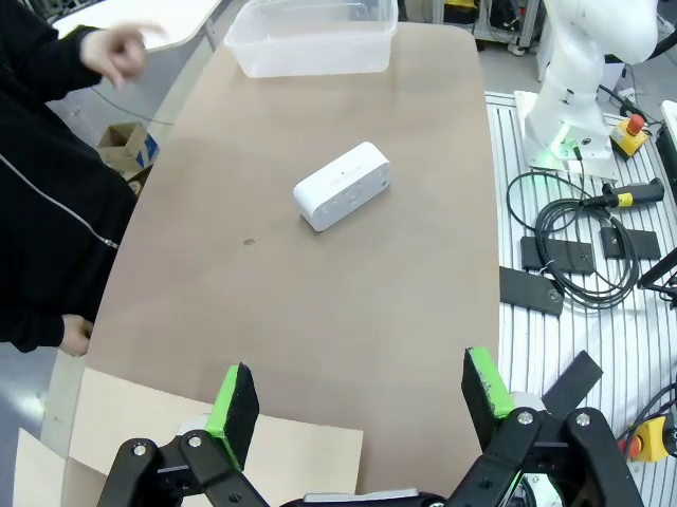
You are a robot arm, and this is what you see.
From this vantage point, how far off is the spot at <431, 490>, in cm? 38.6 centimeters
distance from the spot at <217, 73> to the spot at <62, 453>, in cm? 177.1 centimeters
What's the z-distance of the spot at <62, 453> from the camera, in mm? 1295 millimeters
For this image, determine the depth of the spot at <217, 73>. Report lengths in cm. 74.8 centimeters
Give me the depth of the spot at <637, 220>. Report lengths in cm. 63.5 centimeters
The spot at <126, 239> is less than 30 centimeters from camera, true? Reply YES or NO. NO
